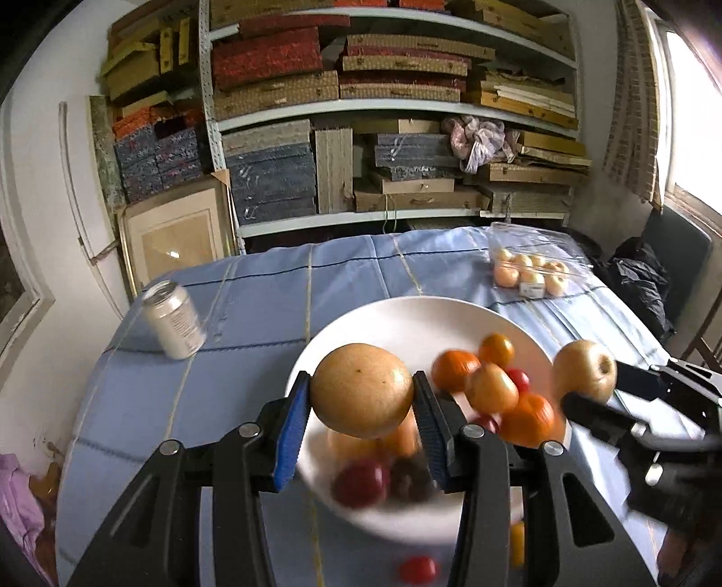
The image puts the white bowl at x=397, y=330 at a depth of 0.31 m.
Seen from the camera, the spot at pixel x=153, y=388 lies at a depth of 0.26 m.
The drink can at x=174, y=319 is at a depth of 0.27 m.
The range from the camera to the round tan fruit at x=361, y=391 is 0.10 m.
